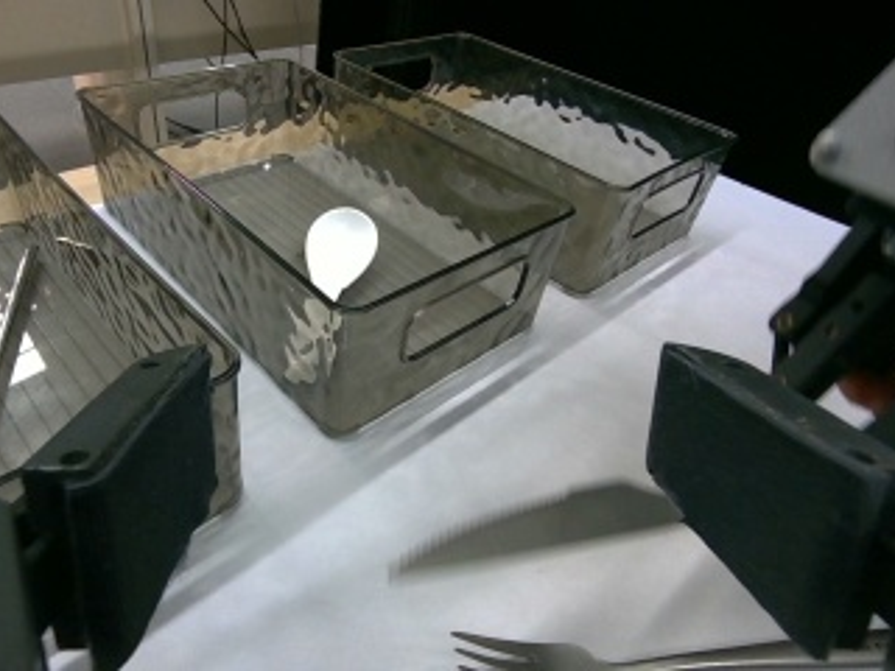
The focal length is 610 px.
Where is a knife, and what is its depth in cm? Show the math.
Pixel: (569, 510)
Edges: (528, 504), (537, 548)
Size in pixels = sqrt((537 - 528)^2 + (548 - 504)^2) = 45 px
Physical size: about 1.9 cm
Distance = focal length * physical size / size in pixels = 610 * 1.9 / 45 = 25.8 cm
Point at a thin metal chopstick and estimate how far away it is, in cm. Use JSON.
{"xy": [26, 272], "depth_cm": 33.6}
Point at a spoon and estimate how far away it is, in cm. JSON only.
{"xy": [342, 233], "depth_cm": 36.8}
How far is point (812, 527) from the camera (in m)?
0.066
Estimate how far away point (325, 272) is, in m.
0.345
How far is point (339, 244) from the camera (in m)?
0.362
